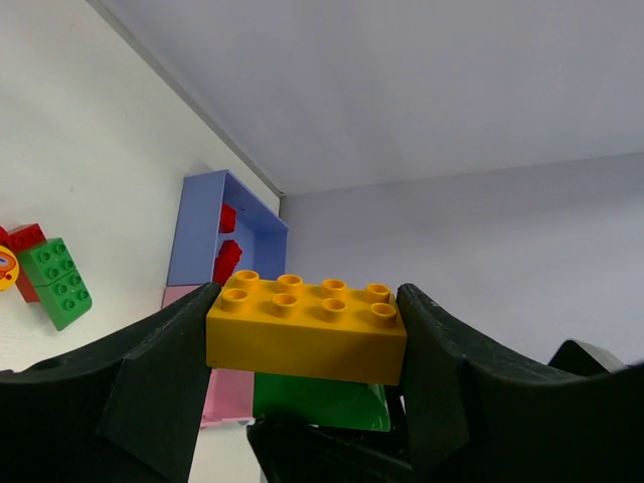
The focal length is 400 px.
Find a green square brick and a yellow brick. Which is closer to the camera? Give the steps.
Green square brick: pixel (45, 262), depth ≈ 32.4 cm
Yellow brick: pixel (289, 327), depth ≈ 11.8 cm
Compare the depths: 11.8 < 32.4
Closer to the camera: yellow brick
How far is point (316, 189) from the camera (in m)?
0.921
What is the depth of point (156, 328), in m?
0.099
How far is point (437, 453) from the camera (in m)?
0.088
